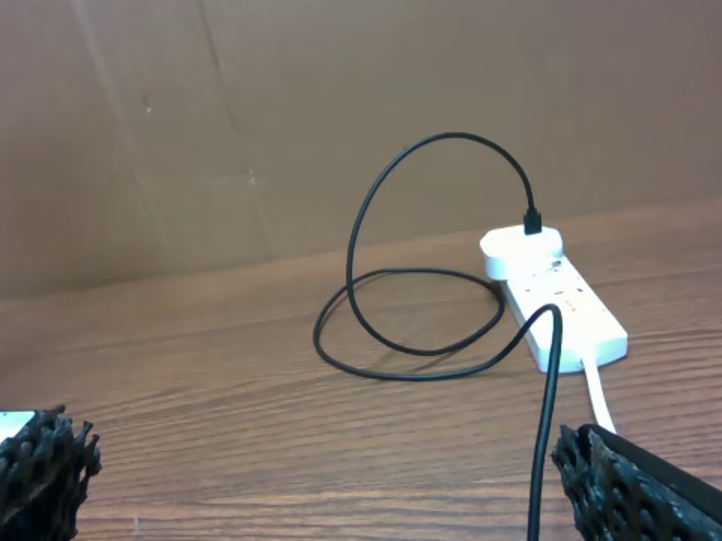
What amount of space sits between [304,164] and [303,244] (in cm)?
10.8

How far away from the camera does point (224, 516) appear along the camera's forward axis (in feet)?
0.987

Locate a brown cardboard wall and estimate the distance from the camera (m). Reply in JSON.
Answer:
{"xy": [233, 122], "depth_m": 0.577}

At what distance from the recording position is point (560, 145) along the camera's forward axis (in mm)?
575

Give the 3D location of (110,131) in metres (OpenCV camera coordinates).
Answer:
(-0.312, -0.174, 0.588)

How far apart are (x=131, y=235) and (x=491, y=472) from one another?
556mm

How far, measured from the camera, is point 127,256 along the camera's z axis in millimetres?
668

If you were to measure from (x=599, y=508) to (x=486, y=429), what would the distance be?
254mm

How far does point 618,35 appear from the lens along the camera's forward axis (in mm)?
521

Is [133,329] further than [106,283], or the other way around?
[106,283]

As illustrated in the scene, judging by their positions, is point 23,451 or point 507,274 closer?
point 23,451

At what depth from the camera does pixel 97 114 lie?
57.9cm

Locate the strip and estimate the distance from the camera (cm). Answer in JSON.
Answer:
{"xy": [576, 317], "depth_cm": 38.0}

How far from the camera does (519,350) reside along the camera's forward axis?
39.5 cm

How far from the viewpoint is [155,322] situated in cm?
54.9

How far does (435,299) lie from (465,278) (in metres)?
0.048

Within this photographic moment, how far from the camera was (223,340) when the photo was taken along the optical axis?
1.604ft

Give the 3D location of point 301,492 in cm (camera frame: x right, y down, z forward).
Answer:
(-3.8, 14.1, 30.9)

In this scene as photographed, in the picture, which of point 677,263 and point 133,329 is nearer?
point 677,263
